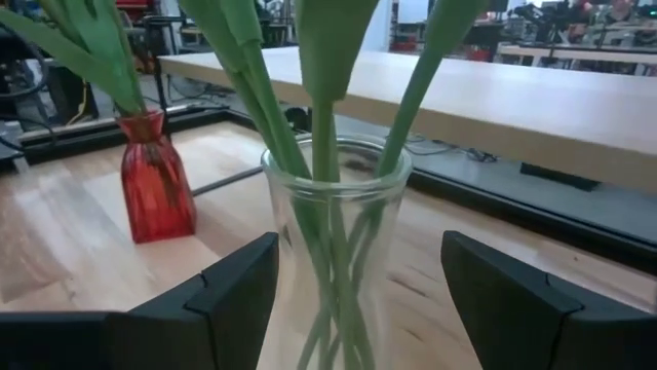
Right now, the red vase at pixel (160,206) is 24.2 centimeters from the gripper tips.
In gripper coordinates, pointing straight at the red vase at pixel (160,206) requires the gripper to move down.
